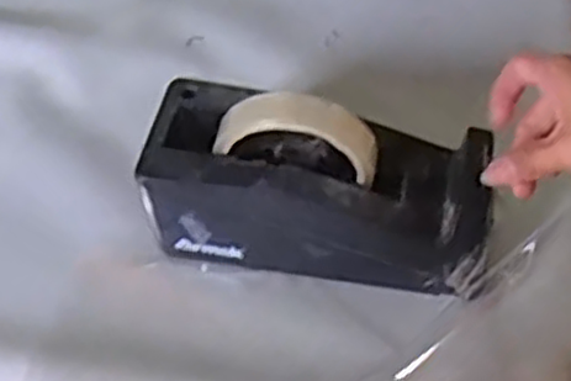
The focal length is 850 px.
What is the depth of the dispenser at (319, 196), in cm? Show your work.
Edge pixels: (138, 160), (492, 220)
Real size ≈ 21.1 cm
Size in pixels = sqrt((492 - 138)^2 + (220 - 160)^2) = 359 px
Depth = focal length * real size / size in pixels = 850 * 21.1 / 359 = 50.0 cm
